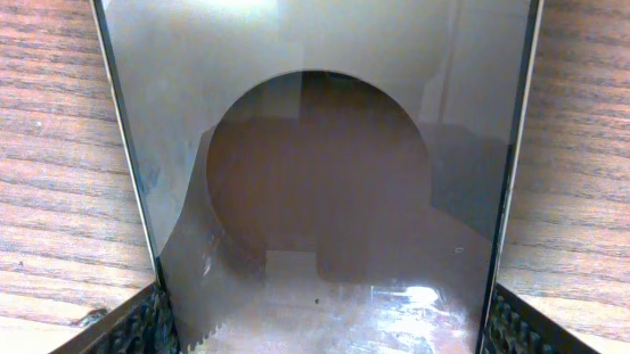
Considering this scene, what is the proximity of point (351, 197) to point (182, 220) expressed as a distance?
3.8 centimetres

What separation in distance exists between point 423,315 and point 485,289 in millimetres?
16

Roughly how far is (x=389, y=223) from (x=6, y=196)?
0.299 ft

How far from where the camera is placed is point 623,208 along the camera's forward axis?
84mm

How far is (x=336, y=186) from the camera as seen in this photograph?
3.06 inches

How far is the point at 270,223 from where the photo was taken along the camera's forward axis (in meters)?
0.082

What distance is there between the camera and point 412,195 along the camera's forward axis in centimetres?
7.7

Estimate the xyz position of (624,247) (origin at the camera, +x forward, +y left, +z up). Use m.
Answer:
(0.088, -0.078, -0.018)

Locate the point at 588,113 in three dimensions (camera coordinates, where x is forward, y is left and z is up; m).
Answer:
(0.076, -0.059, 0.014)

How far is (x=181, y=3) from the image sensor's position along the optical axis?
0.067 meters

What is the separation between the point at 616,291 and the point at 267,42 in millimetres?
107

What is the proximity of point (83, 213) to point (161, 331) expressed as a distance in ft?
0.114

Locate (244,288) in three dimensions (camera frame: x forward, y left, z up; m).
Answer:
(0.089, 0.017, -0.026)

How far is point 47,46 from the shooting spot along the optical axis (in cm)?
7.9

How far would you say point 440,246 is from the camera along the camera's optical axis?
0.263ft

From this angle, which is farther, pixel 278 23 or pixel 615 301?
pixel 615 301

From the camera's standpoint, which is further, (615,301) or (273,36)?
(615,301)

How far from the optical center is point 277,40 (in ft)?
0.223

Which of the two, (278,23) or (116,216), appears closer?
(278,23)

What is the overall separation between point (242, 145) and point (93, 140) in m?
0.036

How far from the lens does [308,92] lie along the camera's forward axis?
0.234ft
